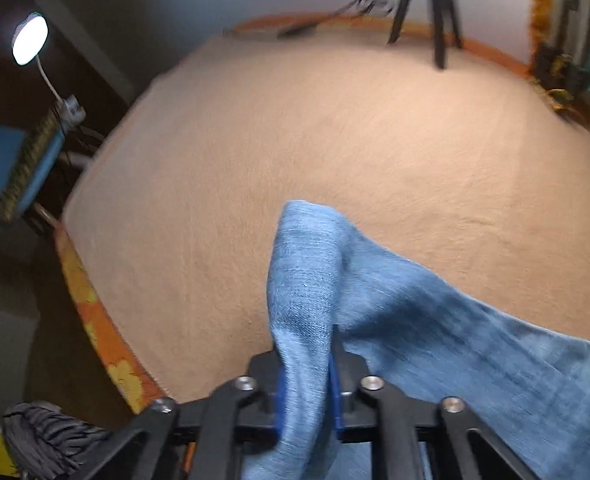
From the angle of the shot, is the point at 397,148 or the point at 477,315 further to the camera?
the point at 397,148

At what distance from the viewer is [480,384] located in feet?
0.395

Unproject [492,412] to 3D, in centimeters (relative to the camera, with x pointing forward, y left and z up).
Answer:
(10.8, -12.3, -10.5)

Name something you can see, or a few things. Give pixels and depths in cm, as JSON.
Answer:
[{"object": "peach bed cover", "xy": [344, 155], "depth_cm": 22.4}]

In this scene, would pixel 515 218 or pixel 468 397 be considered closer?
pixel 468 397

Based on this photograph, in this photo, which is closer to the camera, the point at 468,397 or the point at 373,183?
the point at 468,397

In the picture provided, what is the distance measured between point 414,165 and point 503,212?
8.5cm

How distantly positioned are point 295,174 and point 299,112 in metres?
0.081

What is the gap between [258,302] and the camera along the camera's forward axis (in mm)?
198

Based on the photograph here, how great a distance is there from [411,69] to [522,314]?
11.04 inches

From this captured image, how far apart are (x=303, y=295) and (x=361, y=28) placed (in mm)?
426

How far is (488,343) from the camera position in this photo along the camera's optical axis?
128 millimetres

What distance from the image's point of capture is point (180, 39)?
0.612 m

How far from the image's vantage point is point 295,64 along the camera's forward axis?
1.006 ft

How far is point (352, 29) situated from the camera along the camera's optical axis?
1.054 feet

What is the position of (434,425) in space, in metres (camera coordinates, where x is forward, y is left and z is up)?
(0.057, -0.040, -0.053)

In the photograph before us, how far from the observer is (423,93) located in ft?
0.756

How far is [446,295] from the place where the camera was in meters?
0.140
